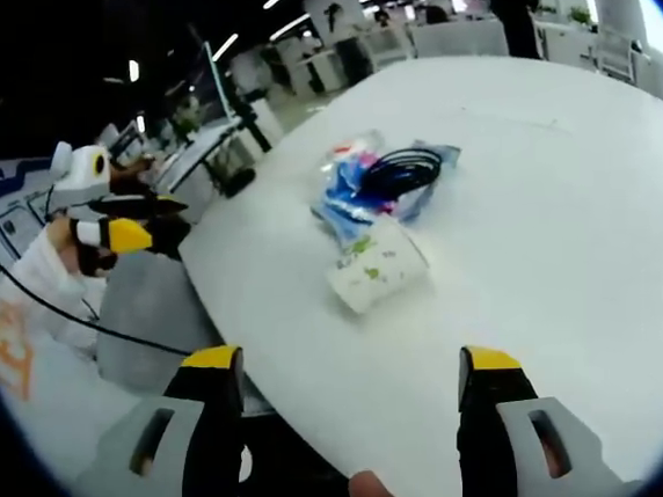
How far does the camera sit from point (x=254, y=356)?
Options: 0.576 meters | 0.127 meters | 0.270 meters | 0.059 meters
0.270 meters
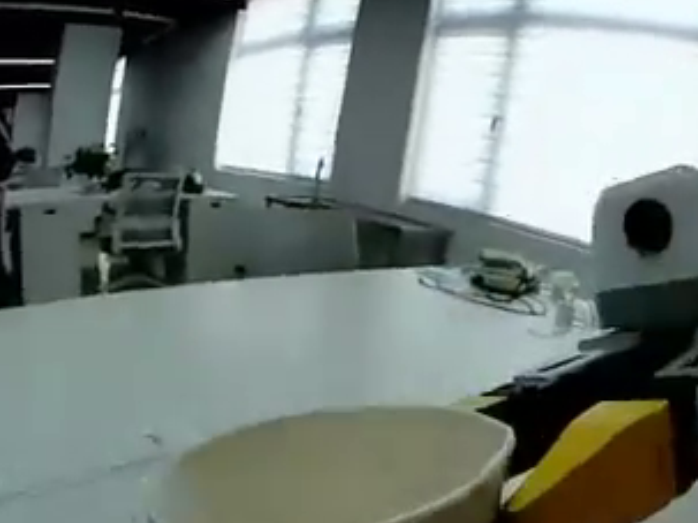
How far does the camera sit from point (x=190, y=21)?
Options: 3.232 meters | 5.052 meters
5.052 meters
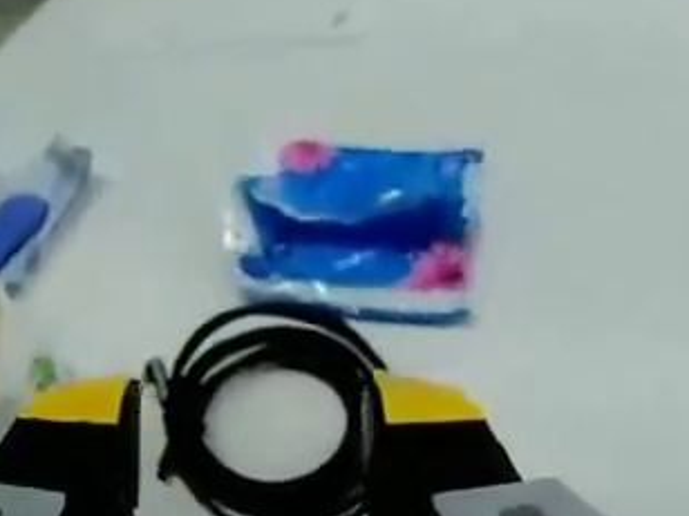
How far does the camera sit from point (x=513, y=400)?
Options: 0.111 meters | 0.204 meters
0.204 meters
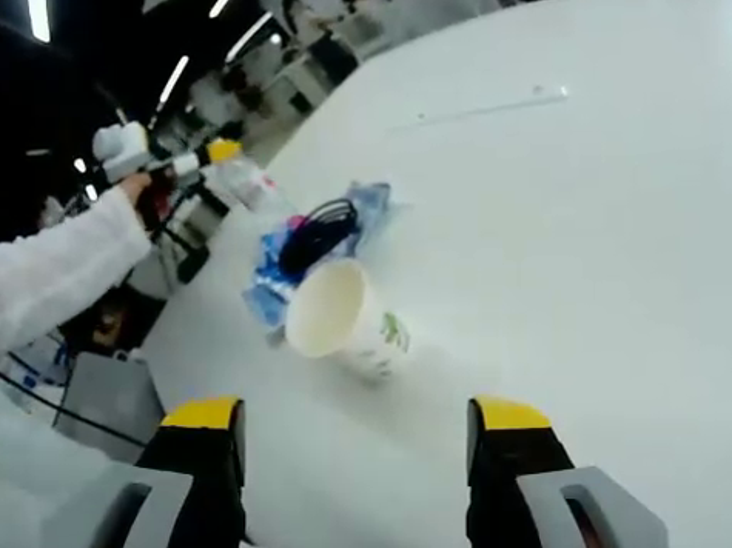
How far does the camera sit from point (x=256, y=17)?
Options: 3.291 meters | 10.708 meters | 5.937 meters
3.291 meters
